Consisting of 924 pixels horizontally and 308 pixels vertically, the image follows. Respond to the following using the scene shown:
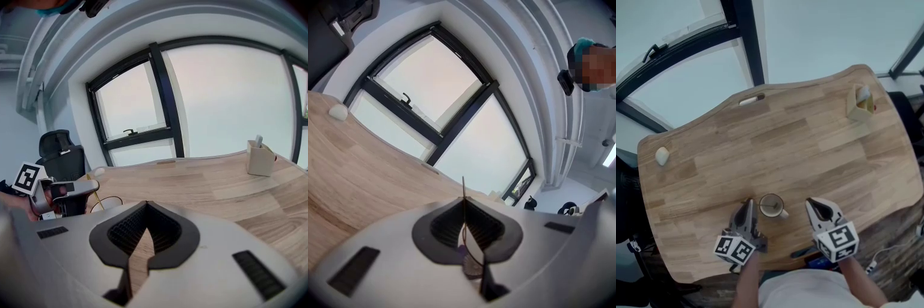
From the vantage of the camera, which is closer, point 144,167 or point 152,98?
point 144,167

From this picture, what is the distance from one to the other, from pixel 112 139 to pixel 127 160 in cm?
31.4

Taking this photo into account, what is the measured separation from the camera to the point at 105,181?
47.3 cm

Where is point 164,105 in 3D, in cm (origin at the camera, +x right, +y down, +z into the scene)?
(9.2, -41.5, 72.6)

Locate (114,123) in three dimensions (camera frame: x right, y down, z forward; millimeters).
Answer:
(-452, -352, 967)

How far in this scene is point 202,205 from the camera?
0.219m

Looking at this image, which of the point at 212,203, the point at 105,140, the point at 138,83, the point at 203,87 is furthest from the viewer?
the point at 105,140

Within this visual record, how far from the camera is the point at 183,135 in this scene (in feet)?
2.600

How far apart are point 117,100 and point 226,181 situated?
3.663 ft

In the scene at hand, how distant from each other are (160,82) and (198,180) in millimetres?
784

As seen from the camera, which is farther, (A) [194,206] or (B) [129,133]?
(B) [129,133]

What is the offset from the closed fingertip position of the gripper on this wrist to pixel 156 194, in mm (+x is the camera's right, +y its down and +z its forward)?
(19, 90, 205)

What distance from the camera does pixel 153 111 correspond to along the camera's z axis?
0.825 metres

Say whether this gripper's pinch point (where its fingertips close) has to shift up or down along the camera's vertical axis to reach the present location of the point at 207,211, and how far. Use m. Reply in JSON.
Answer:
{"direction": "down", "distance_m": 0.094}

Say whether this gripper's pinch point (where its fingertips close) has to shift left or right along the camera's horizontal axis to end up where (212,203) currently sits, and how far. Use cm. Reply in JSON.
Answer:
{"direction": "right", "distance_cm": 17.6}

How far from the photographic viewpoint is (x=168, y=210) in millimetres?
82

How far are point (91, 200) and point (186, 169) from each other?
462 mm

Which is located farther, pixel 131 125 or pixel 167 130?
pixel 131 125

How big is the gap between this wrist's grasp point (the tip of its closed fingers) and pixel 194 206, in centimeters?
19.4

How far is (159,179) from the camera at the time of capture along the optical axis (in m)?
0.397

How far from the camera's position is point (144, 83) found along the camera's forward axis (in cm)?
74.5

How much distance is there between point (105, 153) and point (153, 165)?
2.472ft

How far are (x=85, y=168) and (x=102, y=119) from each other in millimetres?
598

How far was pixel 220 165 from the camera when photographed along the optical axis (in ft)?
1.215

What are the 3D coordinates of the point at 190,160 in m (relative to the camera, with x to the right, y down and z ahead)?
(0.211, 0.036, 0.509)

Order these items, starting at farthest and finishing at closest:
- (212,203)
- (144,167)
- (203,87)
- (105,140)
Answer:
1. (105,140)
2. (203,87)
3. (144,167)
4. (212,203)

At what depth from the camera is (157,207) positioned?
8.9 centimetres
